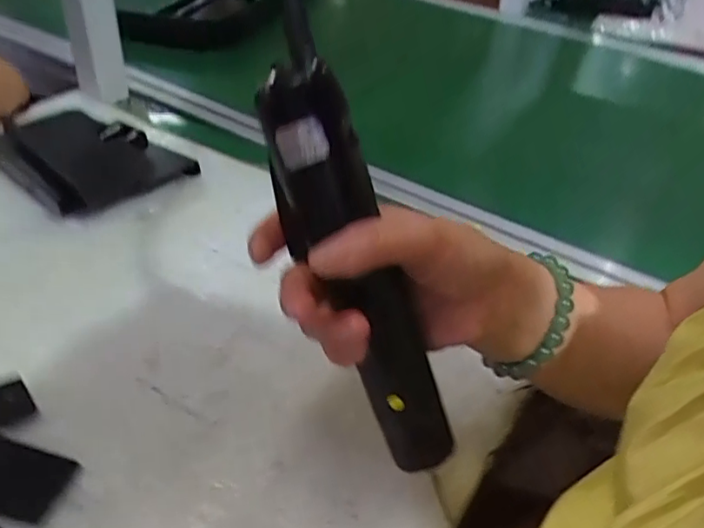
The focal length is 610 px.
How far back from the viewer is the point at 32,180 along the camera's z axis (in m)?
0.517

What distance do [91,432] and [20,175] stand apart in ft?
0.901

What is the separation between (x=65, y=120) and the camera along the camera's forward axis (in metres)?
0.567

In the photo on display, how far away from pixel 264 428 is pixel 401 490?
89 millimetres

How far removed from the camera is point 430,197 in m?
0.557

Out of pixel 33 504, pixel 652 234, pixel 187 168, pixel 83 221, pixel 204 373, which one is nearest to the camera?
pixel 33 504

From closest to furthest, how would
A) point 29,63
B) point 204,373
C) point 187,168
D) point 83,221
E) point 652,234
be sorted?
1. point 204,373
2. point 83,221
3. point 187,168
4. point 29,63
5. point 652,234

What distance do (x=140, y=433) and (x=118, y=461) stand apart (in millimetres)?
20

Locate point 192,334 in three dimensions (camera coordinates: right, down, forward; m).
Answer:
(-0.110, 0.049, 0.421)

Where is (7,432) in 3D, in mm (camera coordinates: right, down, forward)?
(-192, 94, 341)

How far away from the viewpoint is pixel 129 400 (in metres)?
0.375

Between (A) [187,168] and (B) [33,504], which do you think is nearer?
(B) [33,504]

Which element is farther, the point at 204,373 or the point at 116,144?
the point at 116,144

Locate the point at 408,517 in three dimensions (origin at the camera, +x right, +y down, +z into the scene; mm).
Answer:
(31, 138, 333)

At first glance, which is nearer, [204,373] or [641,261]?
[204,373]

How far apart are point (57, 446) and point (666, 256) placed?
3.417ft

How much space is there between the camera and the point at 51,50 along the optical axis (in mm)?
758

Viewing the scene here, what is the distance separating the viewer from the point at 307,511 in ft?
1.074

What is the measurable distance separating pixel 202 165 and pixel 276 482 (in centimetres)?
32.8

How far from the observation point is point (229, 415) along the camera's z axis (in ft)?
1.229

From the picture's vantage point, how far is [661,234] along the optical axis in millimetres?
1066

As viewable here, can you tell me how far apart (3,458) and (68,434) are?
3.3cm

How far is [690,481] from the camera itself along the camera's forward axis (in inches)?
8.15
